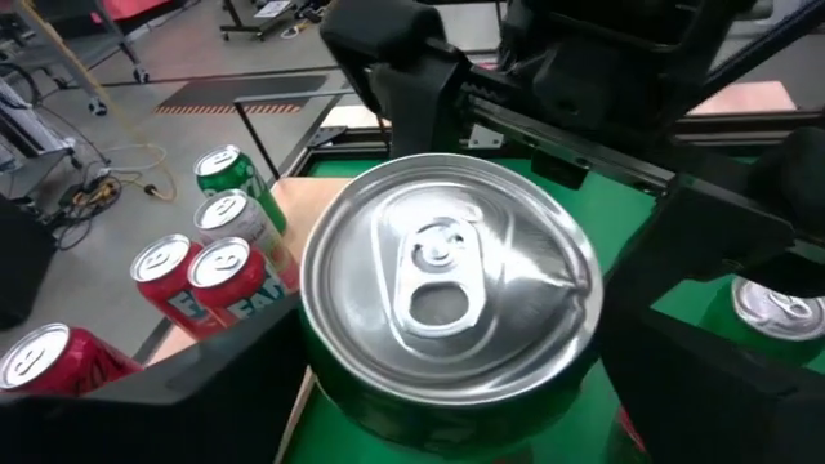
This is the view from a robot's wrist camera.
Measured sideways from the fingers, the position of the red can near x=161, y=262 is 23.6 cm to the left.
For alignment with the green Sprite can near x=224, y=168, the direction of travel is left.
